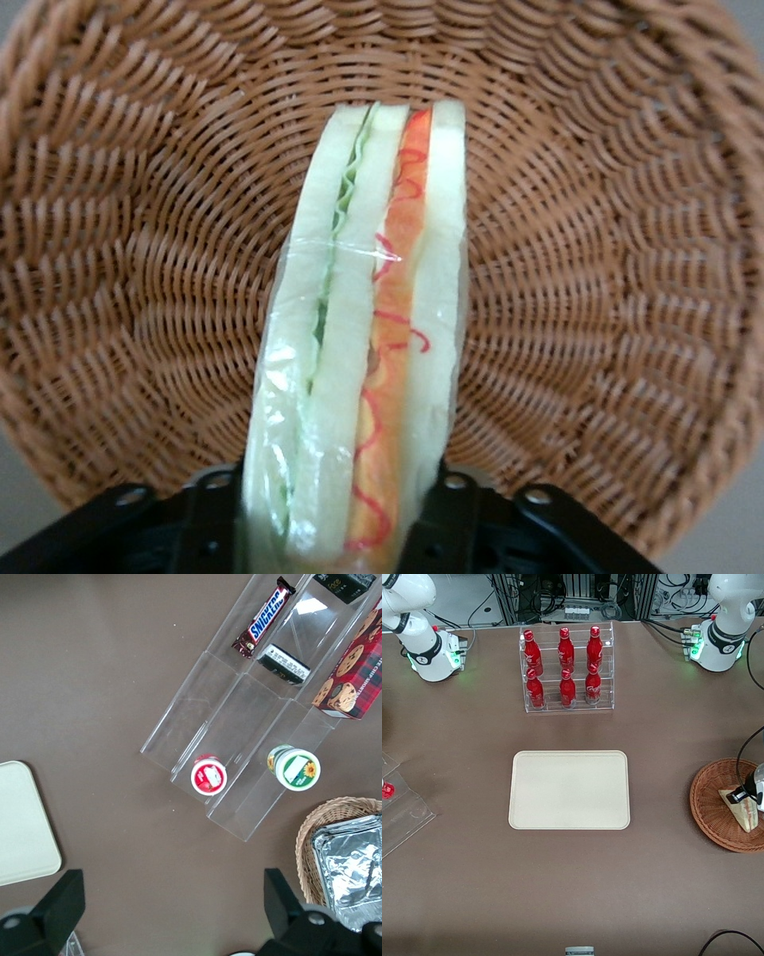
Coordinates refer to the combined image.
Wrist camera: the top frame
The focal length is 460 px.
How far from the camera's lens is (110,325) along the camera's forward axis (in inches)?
8.00

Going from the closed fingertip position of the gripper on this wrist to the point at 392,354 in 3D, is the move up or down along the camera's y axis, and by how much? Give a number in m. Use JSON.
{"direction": "up", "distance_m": 0.036}

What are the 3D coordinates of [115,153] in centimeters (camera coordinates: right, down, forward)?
(-10.4, -5.3, 17.6)

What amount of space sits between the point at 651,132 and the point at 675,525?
5.96 inches

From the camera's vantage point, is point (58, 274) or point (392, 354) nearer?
point (392, 354)

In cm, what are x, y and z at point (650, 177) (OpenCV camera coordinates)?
(9.8, -4.3, 17.0)

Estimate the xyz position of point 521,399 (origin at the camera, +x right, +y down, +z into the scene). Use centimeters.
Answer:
(6.5, 5.0, 21.8)

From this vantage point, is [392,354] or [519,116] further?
[519,116]

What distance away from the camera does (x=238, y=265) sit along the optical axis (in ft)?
0.661

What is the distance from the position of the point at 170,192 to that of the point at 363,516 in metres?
0.151

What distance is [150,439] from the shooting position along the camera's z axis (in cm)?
21.3

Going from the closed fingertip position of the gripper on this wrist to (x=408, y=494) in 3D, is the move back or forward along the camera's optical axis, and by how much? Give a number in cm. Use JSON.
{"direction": "back", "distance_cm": 4.9}

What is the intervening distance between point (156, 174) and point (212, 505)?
139 millimetres

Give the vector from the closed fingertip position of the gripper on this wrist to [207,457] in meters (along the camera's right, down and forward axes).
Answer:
(-0.074, 0.027, 0.061)

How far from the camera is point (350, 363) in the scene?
0.120m

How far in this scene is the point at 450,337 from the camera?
0.128 m

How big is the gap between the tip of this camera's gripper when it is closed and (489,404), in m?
0.083

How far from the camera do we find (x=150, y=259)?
0.653 ft

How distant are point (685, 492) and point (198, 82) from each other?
247 millimetres

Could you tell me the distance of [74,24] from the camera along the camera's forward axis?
0.461 ft

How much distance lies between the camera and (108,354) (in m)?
0.204

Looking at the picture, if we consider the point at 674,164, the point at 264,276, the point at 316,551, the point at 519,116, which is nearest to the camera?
the point at 316,551

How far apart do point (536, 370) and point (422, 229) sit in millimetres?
110

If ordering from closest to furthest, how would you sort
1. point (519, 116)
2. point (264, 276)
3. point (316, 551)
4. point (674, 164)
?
point (316, 551) → point (674, 164) → point (519, 116) → point (264, 276)

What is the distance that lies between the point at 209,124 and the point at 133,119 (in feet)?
0.089

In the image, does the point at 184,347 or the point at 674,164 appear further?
the point at 184,347

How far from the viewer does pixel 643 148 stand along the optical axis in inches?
6.49
